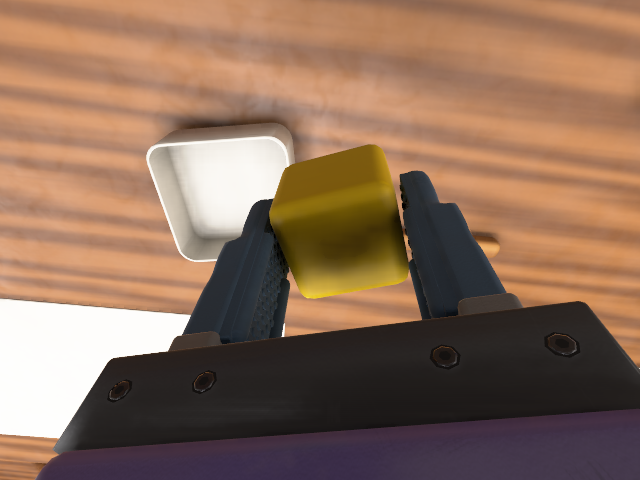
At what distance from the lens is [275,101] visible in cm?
33.8

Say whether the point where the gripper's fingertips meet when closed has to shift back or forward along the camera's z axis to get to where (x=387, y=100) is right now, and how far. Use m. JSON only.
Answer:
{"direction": "forward", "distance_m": 0.183}

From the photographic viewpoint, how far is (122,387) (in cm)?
6.8

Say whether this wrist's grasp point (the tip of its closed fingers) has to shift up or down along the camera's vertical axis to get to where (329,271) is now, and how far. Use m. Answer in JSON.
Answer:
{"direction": "down", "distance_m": 0.023}

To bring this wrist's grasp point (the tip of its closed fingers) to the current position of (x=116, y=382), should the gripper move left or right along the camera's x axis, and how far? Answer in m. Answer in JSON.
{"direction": "left", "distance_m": 0.050}

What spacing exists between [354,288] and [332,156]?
0.182 ft

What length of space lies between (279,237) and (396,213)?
0.140ft

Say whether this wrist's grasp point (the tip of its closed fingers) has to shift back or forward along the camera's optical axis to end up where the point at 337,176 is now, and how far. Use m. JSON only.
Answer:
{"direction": "back", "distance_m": 0.023}

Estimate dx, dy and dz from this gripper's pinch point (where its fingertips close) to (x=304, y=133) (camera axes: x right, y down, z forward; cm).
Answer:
(-2.5, -9.6, 20.1)

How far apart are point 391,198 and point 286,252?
43 millimetres

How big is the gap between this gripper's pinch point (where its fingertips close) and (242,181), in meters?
0.251

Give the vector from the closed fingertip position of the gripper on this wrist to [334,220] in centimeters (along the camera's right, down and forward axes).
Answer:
(-0.4, 0.4, -3.1)

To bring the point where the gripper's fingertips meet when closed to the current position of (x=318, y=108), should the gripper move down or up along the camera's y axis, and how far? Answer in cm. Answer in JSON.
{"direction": "up", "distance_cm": 11.6}

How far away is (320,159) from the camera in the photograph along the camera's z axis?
0.489 feet

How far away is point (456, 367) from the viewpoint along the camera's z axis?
0.056 metres

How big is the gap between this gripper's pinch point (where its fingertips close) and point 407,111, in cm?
23.1

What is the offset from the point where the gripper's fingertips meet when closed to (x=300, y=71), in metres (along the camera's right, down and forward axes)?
(-0.027, -0.143, 0.171)

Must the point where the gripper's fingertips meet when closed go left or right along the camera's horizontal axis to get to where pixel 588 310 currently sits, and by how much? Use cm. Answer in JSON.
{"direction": "right", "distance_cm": 3.6}

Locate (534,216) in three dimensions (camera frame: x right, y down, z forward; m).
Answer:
(0.242, -0.027, 0.399)

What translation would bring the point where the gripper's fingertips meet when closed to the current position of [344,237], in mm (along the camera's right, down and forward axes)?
(-1, 10, -27)
